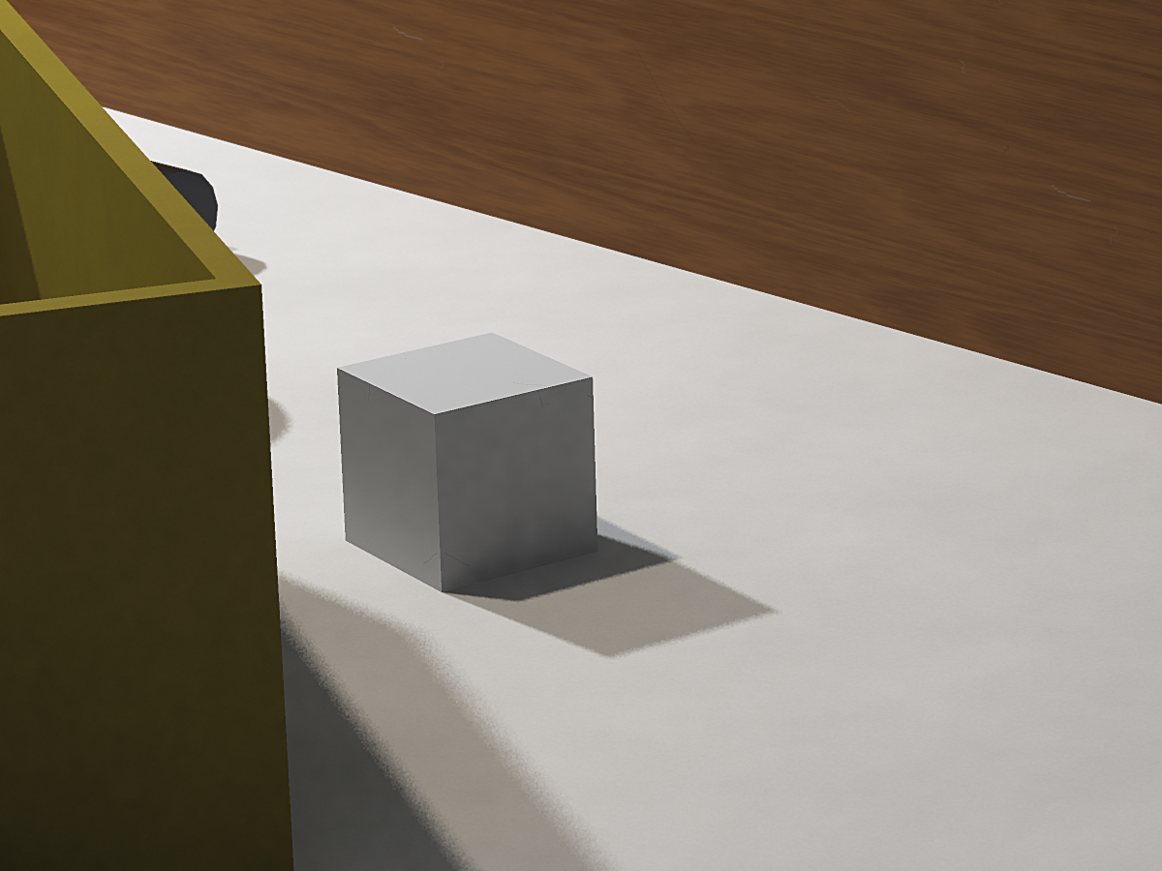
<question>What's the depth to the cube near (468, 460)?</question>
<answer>about 0.966 metres</answer>
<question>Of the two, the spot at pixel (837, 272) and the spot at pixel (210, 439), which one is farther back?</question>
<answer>the spot at pixel (837, 272)</answer>
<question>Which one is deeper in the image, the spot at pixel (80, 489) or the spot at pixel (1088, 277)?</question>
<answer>the spot at pixel (1088, 277)</answer>
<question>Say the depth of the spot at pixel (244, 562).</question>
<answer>about 0.802 metres</answer>
